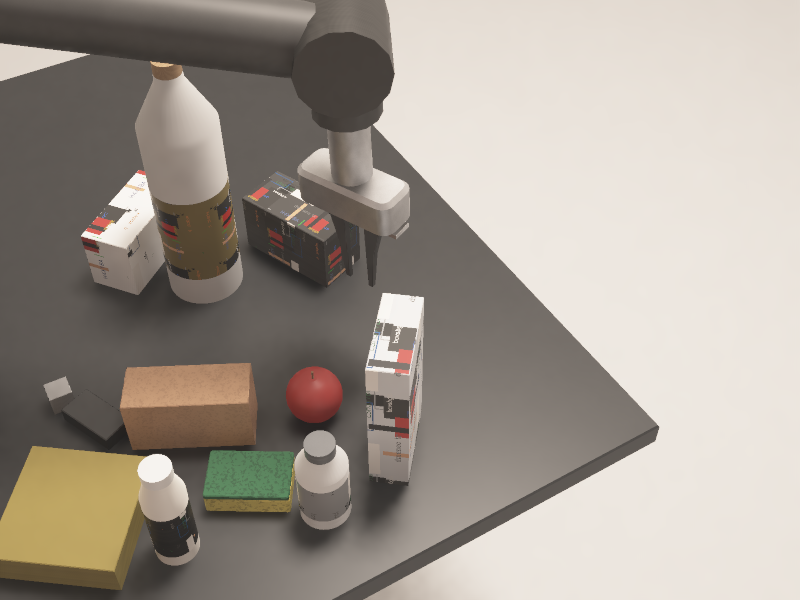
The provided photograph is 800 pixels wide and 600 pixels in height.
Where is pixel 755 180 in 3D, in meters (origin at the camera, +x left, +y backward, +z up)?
(-0.857, -2.531, 0.288)

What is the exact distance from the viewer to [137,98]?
1.529m

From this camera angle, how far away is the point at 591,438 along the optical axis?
3.644 feet

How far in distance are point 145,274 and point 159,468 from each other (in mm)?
387

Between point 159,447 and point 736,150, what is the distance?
1.935m

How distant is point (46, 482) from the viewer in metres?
1.030

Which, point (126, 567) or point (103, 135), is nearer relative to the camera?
point (126, 567)

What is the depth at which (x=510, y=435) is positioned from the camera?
1114 mm

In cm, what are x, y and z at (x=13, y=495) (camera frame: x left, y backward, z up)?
(37.5, -102.0, -19.0)

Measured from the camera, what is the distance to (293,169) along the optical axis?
55.81 inches

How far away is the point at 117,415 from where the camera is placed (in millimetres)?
1109

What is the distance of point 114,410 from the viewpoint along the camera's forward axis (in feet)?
3.653

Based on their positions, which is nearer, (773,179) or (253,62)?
(253,62)

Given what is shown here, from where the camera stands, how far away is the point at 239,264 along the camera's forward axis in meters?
1.252

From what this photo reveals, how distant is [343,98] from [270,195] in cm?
37.6

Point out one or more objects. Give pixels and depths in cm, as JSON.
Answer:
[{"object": "sponge", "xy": [249, 481], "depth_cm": 104.1}]

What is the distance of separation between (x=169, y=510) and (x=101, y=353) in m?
0.311
